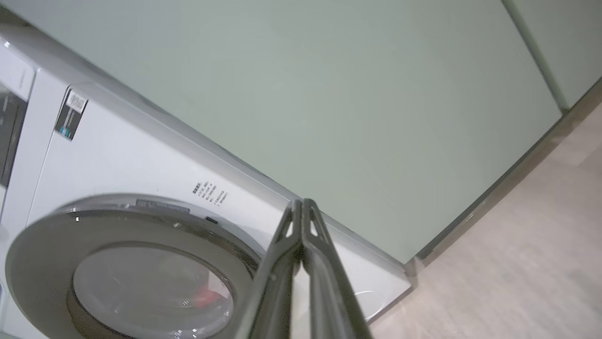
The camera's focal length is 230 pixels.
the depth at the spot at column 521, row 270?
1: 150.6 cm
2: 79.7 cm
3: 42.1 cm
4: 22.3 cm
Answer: 3: 42.1 cm
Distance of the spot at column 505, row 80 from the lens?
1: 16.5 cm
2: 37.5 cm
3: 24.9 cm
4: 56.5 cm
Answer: 2: 37.5 cm
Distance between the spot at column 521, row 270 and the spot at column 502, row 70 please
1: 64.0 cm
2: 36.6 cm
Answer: 2: 36.6 cm
